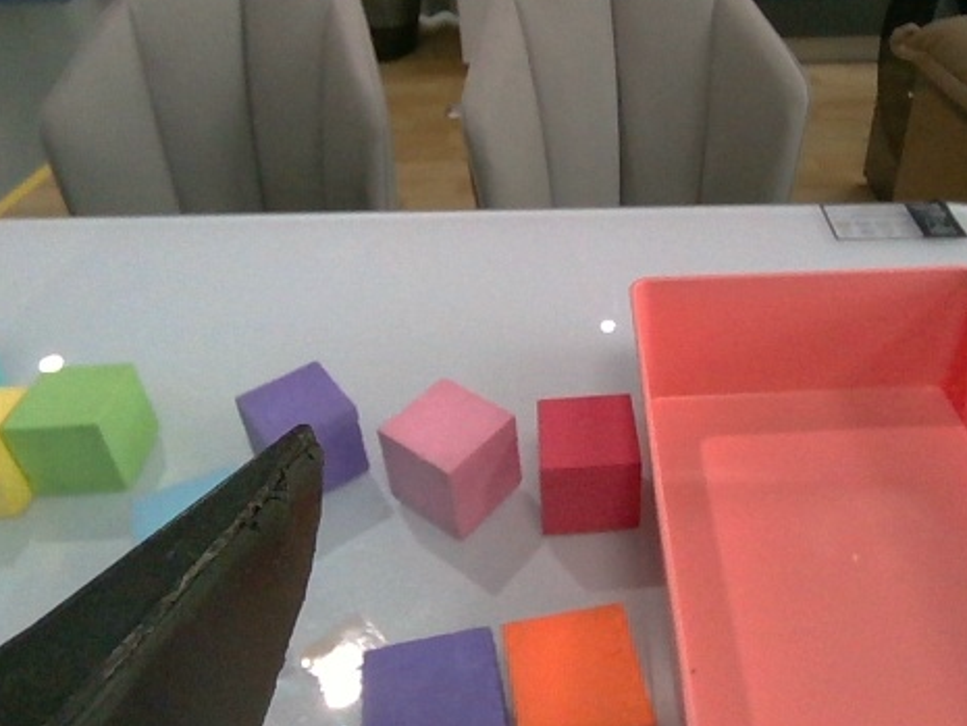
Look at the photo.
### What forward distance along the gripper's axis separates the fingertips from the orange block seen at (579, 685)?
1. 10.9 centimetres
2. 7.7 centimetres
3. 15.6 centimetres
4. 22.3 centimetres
3. 15.6 centimetres

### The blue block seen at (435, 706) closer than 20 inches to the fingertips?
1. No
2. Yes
2. Yes

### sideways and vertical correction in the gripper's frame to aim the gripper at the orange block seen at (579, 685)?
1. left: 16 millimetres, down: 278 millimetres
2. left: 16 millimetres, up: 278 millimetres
1. left: 16 millimetres, down: 278 millimetres

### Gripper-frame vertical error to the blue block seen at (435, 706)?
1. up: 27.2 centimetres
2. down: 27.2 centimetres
2. down: 27.2 centimetres

